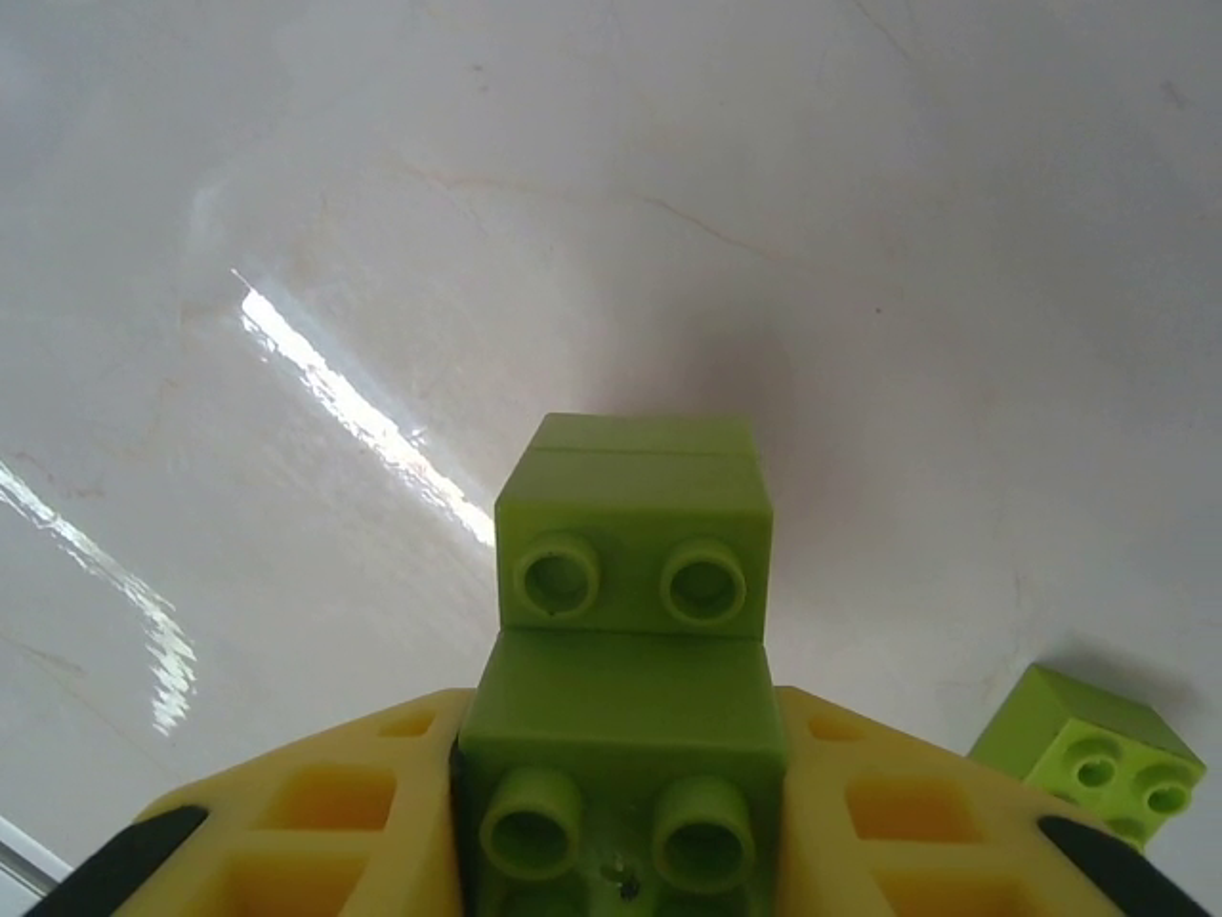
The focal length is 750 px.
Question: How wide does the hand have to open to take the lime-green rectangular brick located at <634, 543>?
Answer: 0.03 metres

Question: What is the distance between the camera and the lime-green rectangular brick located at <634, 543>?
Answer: 0.09 metres

